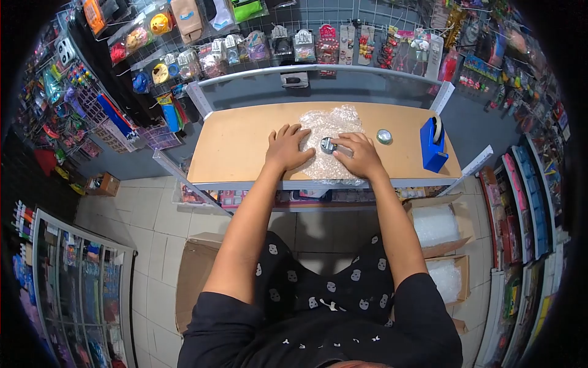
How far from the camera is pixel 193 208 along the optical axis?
50.34 inches

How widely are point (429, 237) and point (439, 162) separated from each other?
1.091ft

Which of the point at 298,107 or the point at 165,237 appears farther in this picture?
the point at 165,237

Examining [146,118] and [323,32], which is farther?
[146,118]

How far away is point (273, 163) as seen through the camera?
448 millimetres

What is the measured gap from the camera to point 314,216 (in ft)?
3.792

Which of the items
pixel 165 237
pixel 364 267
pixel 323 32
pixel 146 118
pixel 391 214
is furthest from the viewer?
pixel 165 237

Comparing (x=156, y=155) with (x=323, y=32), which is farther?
(x=323, y=32)

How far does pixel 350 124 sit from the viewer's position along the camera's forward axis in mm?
533

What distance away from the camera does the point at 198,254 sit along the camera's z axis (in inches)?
30.95

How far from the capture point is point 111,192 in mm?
1452

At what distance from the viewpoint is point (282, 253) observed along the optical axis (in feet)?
2.139

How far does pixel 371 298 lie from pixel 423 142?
0.511m

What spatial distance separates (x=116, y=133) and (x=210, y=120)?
929mm

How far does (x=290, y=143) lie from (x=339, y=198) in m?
0.301

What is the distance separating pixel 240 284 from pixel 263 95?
74.0 cm

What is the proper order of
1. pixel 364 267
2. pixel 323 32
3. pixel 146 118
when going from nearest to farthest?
pixel 323 32, pixel 364 267, pixel 146 118

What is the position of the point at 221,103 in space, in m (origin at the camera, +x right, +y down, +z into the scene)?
(-0.324, -0.409, 0.819)

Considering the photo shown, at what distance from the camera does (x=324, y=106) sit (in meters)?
0.571

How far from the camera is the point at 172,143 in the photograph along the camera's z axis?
103.3 cm

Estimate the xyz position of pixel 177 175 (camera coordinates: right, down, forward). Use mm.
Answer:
(-310, -32, 464)

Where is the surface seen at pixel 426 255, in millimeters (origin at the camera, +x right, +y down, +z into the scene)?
(499, 244, 511)

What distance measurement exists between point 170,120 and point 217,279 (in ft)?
2.854
